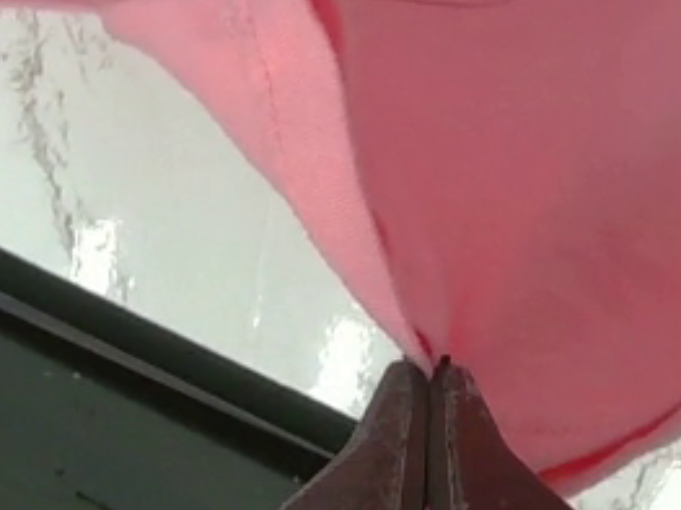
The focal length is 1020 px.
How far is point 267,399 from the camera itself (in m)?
0.383

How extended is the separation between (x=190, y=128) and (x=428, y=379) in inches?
8.77

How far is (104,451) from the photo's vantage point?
42.8cm

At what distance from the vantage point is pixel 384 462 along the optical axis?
0.340 ft

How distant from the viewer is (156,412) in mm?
407

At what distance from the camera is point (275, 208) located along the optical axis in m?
0.340

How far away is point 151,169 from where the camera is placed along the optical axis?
35.7 centimetres

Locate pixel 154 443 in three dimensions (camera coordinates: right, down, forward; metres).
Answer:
(-0.073, 0.075, 0.414)

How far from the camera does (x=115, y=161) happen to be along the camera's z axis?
0.363 metres

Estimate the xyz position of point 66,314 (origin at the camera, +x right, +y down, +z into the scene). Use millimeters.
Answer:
(-107, 23, 410)

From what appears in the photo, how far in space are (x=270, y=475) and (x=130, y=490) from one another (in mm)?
72

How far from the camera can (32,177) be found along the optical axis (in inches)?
15.13

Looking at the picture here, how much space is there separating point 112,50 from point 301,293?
4.02 inches

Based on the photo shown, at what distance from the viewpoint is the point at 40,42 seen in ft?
1.161

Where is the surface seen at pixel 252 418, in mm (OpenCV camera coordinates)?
(-33, 62, 391)

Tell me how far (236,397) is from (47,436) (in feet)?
0.328

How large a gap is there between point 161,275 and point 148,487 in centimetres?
10.2
